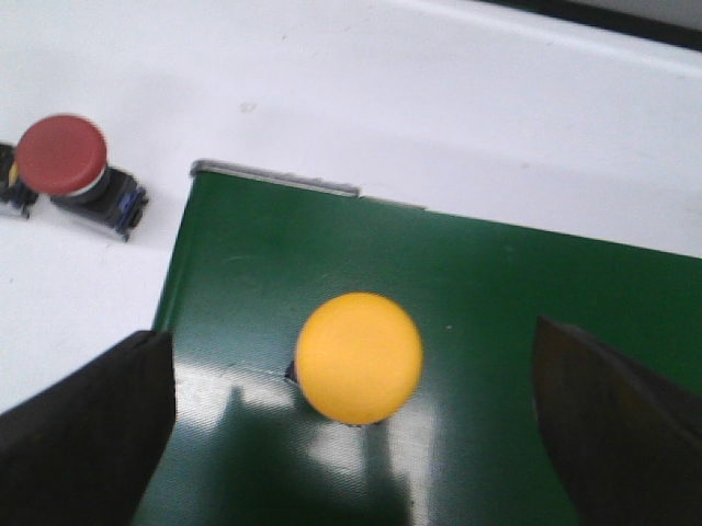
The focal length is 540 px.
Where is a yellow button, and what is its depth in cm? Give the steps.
Position in the image: (359, 344)
Edges: (358, 293), (358, 424)
Size in pixels = 424 − 293 = 131 px
True size ≈ 3.7 cm
Depth = focal length × true size / size in pixels = 540 × 3.7 / 131 = 15.3 cm
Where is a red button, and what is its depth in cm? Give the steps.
Position in the image: (61, 152)
Edges: (60, 115), (60, 194)
Size in pixels = 194 − 115 = 79 px
True size ≈ 3.6 cm
Depth = focal length × true size / size in pixels = 540 × 3.6 / 79 = 24.6 cm
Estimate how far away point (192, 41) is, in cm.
34.6
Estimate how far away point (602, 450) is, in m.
0.082
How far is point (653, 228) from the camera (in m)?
0.335
